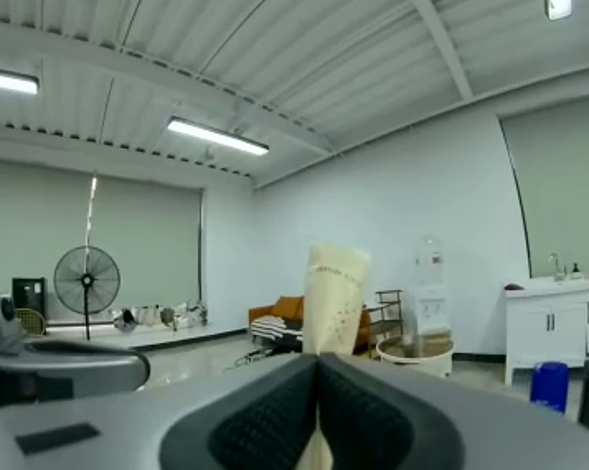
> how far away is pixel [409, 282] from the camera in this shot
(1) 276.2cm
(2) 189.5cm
(1)
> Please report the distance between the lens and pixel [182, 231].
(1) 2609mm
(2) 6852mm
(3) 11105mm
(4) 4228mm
(4)
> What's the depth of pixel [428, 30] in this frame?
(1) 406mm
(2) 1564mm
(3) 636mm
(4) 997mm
(2)
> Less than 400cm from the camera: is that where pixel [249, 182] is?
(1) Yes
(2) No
(2)
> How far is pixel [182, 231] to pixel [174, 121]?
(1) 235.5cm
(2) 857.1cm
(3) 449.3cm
(1)
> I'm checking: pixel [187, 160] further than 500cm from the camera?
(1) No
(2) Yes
(1)
